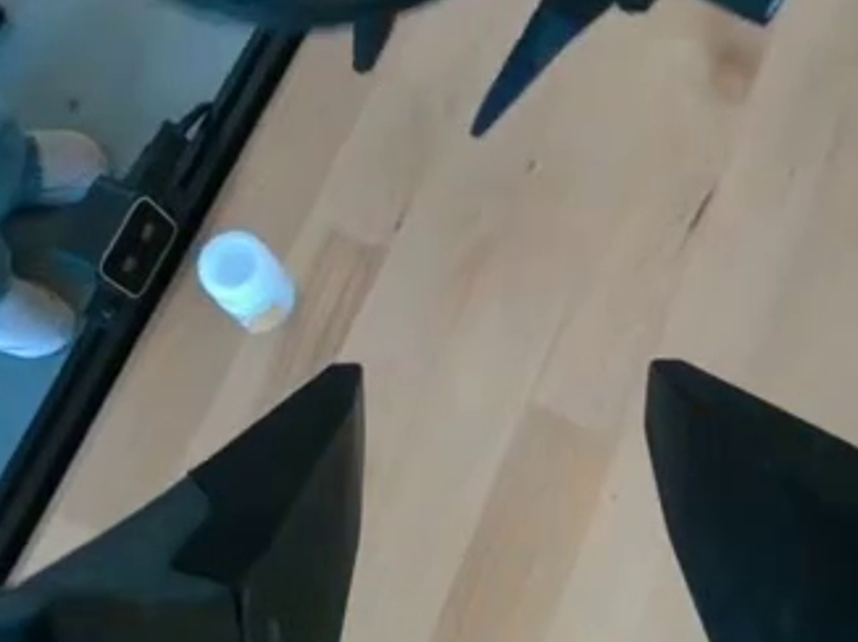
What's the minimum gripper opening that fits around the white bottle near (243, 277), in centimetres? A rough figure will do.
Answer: 3
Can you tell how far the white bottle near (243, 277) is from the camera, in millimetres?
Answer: 378
